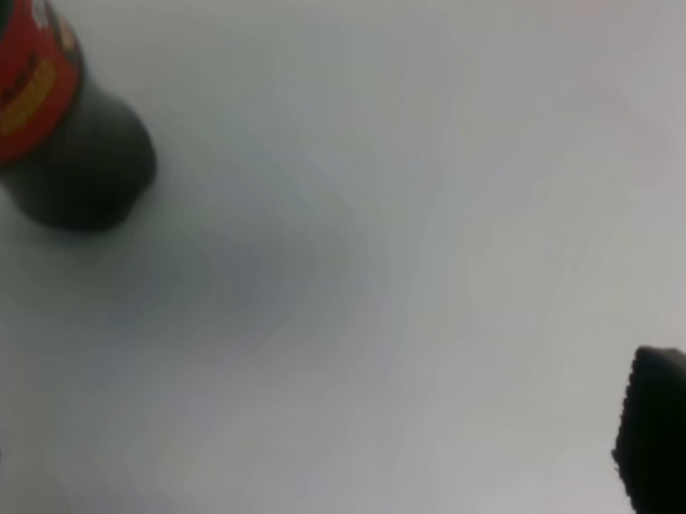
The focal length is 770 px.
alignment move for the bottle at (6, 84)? It needs 2.8 inches left and 1.1 inches up.
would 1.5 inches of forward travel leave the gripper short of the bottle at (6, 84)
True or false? True.
